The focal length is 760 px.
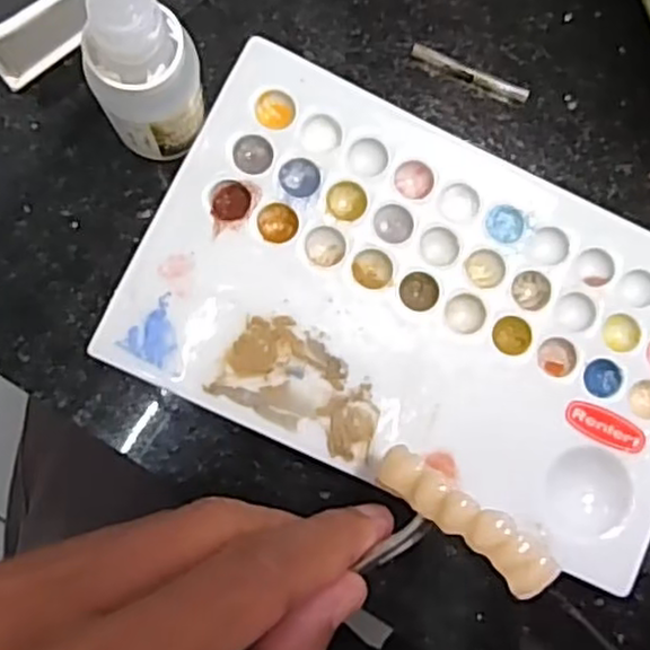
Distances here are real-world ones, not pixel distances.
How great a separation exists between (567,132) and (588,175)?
1.4cm

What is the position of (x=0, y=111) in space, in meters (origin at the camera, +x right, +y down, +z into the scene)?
(-0.086, -0.057, 0.203)

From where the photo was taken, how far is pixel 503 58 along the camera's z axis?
216 mm

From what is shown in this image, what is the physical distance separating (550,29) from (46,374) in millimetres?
172

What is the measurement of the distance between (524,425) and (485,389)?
14mm

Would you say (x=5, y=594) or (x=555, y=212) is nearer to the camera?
(x=5, y=594)

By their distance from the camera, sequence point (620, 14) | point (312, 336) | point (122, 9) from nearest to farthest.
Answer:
point (122, 9), point (312, 336), point (620, 14)

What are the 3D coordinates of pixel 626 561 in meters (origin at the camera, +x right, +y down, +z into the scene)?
(0.081, 0.063, 0.201)

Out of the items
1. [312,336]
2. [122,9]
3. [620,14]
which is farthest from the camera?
[620,14]

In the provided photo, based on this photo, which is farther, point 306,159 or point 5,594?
point 306,159

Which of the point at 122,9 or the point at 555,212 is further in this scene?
the point at 555,212

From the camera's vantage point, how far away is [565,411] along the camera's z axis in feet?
0.66

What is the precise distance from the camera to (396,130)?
20.1 cm

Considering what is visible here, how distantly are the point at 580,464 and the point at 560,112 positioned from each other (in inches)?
3.96

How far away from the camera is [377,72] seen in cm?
21.2

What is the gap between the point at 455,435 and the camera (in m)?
0.20

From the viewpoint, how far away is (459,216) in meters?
0.20

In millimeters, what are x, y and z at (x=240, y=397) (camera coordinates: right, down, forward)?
(-21, 18, 194)

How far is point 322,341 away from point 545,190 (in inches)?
2.90

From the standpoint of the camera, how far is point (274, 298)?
19.6cm

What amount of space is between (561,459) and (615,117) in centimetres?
10.1

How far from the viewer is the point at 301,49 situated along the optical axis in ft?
0.69

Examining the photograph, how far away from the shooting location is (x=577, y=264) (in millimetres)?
205
